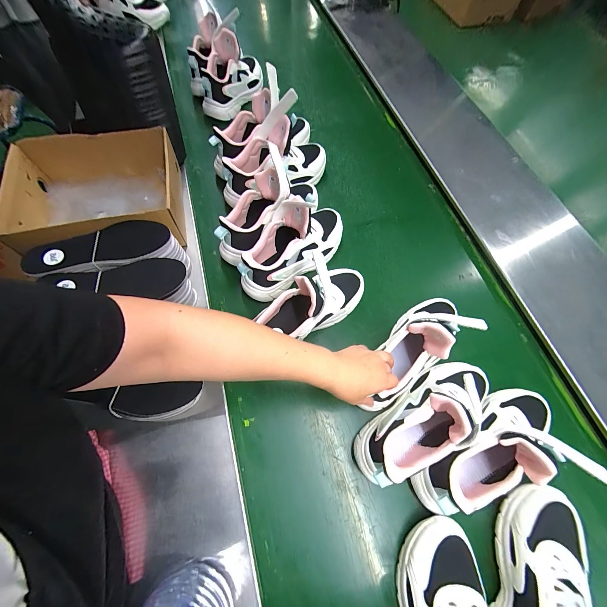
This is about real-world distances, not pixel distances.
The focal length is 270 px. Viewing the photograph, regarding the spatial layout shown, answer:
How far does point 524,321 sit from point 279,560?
22.63 inches

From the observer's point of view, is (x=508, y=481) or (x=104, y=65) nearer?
(x=508, y=481)

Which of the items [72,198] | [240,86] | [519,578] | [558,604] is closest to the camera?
[558,604]

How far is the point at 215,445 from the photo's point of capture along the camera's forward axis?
15.66 inches

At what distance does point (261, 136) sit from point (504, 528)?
0.759 m

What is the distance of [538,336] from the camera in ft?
1.687

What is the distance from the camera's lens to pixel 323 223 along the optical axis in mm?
557

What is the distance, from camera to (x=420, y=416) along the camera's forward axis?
37.3 cm

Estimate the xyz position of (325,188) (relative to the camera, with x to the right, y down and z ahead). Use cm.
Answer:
(5.3, -27.3, 65.2)

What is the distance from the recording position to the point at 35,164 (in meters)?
0.523

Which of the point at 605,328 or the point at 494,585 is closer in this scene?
the point at 494,585

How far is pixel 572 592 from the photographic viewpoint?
1.010 ft

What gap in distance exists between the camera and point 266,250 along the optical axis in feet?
1.689

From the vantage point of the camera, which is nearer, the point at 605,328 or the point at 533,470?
the point at 533,470

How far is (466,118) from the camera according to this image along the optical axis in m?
0.716

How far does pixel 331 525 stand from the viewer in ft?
1.284

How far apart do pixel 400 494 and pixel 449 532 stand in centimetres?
6.8

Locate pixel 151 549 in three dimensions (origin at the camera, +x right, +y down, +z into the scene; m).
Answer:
(-0.195, 0.316, 0.353)

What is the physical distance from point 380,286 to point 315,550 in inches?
17.27

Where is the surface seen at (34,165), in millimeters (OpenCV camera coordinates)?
(-510, -262, 521)

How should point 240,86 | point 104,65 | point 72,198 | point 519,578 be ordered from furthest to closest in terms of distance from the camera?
point 240,86 → point 72,198 → point 104,65 → point 519,578

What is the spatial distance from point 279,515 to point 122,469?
0.760ft

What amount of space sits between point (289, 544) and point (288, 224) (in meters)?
0.492
